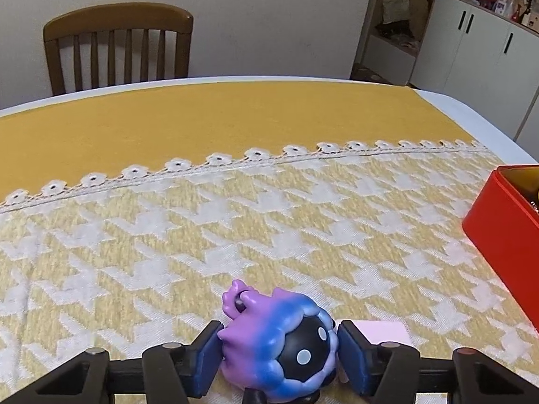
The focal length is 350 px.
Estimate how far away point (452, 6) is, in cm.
173.6
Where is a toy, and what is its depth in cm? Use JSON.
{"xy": [280, 341], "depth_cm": 12.4}
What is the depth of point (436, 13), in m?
1.877
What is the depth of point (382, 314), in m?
0.202
